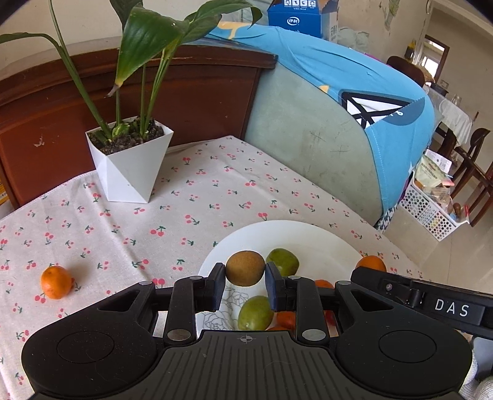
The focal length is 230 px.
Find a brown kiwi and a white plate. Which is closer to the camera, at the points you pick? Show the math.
Brown kiwi: pixel (245, 267), depth ≈ 14.2 cm
White plate: pixel (308, 240), depth ≈ 26.2 cm
Compare the depths: 14.2 < 26.2
Closer: brown kiwi
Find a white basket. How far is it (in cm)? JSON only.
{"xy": [431, 212], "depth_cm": 92.1}
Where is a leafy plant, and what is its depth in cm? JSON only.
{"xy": [131, 163], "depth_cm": 21.5}
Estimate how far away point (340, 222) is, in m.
0.310
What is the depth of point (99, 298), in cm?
16.8
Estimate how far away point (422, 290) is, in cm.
9.9
